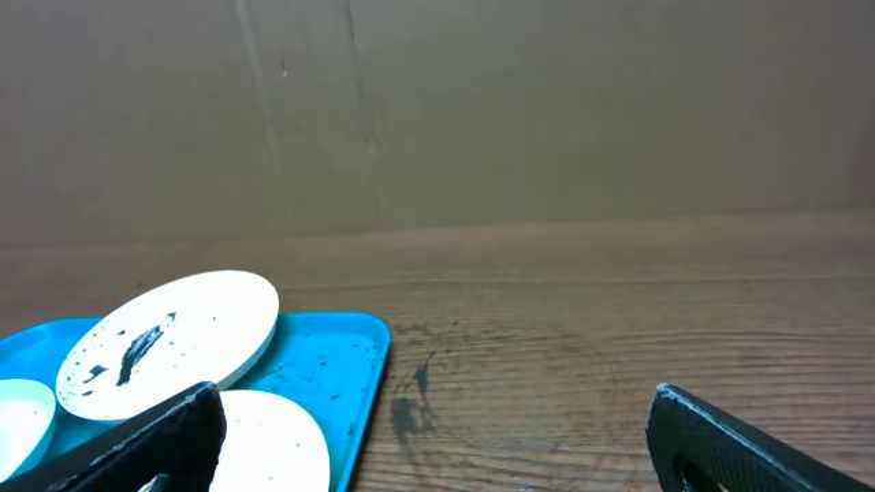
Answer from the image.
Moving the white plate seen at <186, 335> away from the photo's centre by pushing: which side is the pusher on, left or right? right
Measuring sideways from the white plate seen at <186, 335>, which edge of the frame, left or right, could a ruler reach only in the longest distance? right
